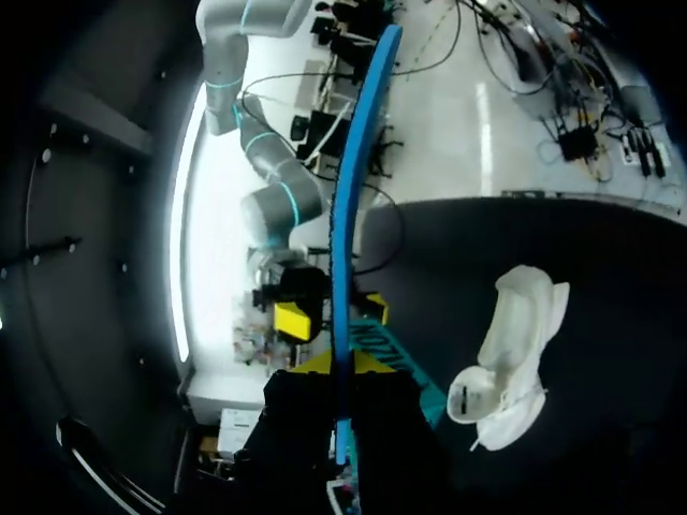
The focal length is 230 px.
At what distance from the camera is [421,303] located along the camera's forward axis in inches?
21.05

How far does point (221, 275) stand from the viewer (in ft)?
9.385

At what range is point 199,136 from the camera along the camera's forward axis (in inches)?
92.85

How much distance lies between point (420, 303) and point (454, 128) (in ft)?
4.970

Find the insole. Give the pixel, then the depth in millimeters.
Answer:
(354, 193), 79 millimeters

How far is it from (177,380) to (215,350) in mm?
927

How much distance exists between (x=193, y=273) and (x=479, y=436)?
3485mm

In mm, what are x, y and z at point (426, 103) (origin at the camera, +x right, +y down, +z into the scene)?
(748, -1484, 1610)

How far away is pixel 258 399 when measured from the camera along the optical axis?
285.0 centimetres

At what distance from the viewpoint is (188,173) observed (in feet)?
8.015

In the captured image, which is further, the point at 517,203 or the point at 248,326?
the point at 248,326

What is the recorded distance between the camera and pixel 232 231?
2.790 m

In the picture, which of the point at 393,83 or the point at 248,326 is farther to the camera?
the point at 248,326

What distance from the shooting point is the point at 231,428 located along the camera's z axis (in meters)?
2.274

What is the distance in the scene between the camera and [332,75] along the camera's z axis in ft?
7.341

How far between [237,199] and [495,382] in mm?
3176

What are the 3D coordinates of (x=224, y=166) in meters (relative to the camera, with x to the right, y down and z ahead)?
(-1.653, -1.335, 2.587)

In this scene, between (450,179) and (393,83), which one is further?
(393,83)
